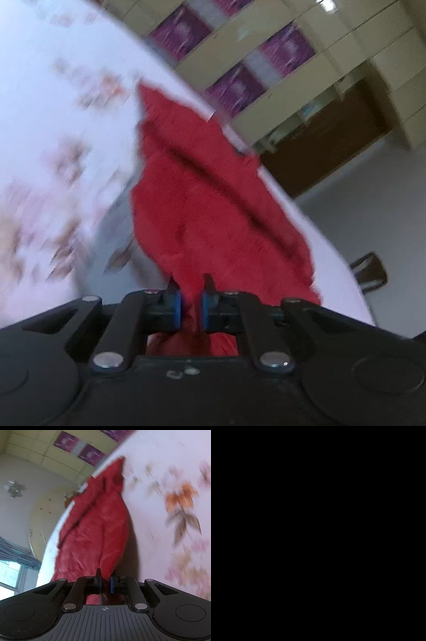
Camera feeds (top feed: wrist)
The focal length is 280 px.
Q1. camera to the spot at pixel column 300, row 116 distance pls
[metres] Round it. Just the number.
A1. 2.9

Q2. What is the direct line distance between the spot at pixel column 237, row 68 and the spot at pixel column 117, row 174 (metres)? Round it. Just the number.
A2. 2.6

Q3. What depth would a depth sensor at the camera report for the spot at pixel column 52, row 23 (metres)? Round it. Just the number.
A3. 0.3

